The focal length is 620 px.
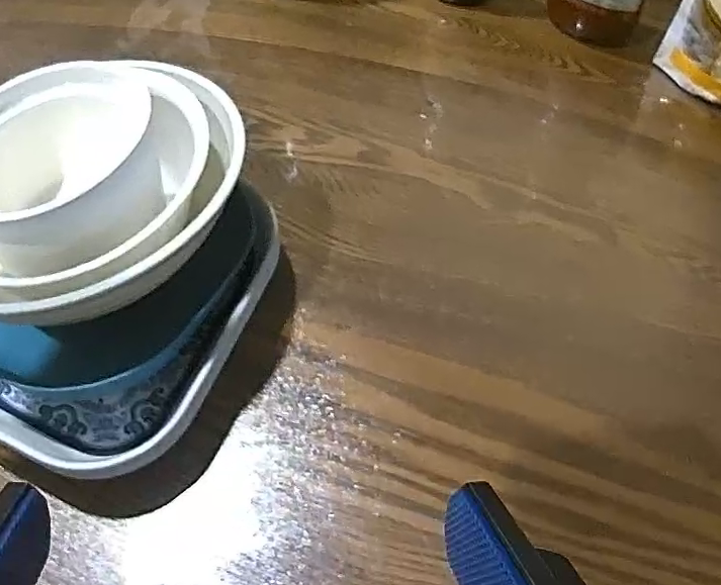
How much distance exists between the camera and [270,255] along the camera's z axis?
25.5 centimetres

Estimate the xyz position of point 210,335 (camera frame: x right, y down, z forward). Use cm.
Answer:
(-5.5, 1.6, 22.5)

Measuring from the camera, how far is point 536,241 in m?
0.292

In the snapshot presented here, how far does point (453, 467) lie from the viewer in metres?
0.226

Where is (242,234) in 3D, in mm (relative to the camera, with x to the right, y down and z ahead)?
(-48, -24, 248)

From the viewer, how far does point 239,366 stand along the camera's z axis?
0.799ft

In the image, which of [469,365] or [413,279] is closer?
[469,365]

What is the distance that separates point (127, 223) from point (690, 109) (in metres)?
0.368

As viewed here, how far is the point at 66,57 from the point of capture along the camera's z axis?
1.209ft

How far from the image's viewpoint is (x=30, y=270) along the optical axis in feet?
0.602

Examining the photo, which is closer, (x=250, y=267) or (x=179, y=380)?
(x=179, y=380)

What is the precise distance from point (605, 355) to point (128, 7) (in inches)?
15.49

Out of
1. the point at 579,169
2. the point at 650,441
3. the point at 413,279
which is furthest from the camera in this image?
the point at 579,169

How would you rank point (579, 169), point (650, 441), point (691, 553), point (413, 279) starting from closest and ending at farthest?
point (691, 553) < point (650, 441) < point (413, 279) < point (579, 169)

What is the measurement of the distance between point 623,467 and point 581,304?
77 millimetres

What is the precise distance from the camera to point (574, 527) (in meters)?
0.214

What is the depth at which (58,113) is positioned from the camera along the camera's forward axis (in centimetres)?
22.2

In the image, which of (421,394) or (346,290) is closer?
(421,394)

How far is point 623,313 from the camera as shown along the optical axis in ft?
0.889

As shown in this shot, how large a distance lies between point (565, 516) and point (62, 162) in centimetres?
24.1

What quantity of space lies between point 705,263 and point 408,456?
19.5 centimetres

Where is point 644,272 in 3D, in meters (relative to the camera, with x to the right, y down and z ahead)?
(0.142, -0.011, 0.286)

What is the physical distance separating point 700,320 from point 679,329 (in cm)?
1.6
